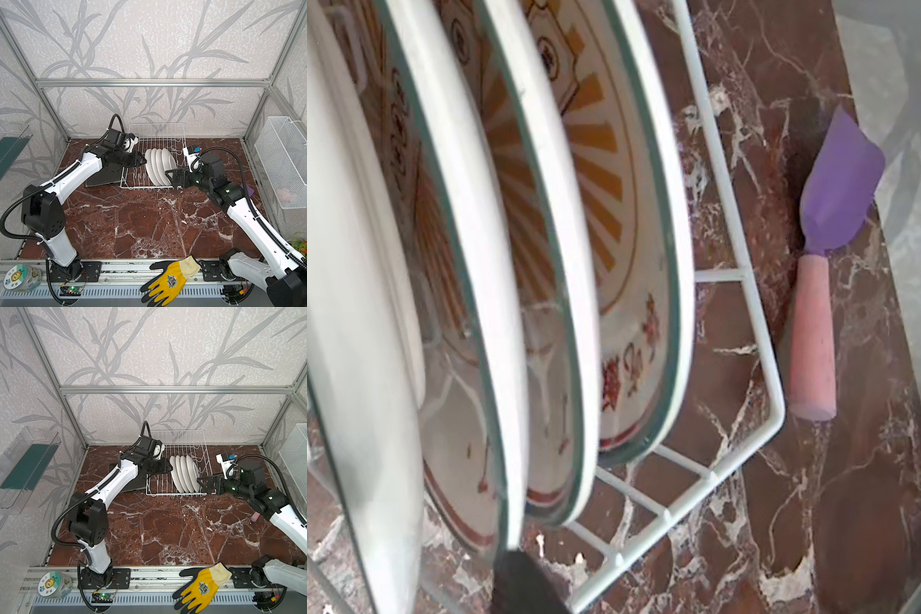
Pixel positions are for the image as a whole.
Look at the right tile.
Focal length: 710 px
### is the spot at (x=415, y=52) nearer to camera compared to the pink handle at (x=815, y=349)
Yes

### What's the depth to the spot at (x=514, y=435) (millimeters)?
128 mm

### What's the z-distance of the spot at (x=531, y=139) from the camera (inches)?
4.8 in

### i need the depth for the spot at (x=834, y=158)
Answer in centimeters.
57.9 cm

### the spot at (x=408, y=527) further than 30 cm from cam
No

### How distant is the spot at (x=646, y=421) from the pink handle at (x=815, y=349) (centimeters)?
38.3 cm

